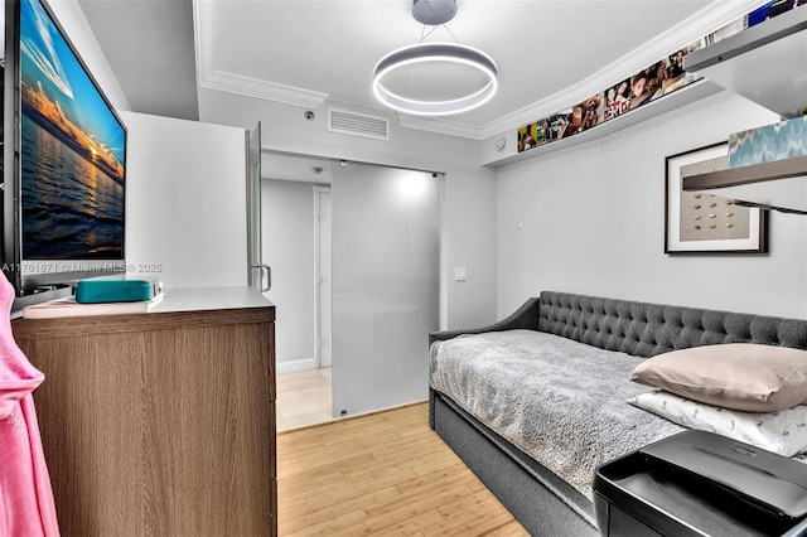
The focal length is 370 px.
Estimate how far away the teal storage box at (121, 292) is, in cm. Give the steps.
Opposite edges: (73, 290), (158, 290)
Physical size ≈ 20.6 cm
Size in pixels = 158 - 73 = 85 px
Distance = focal length × physical size / size in pixels = 370 × 20.6 / 85 = 89.7 cm
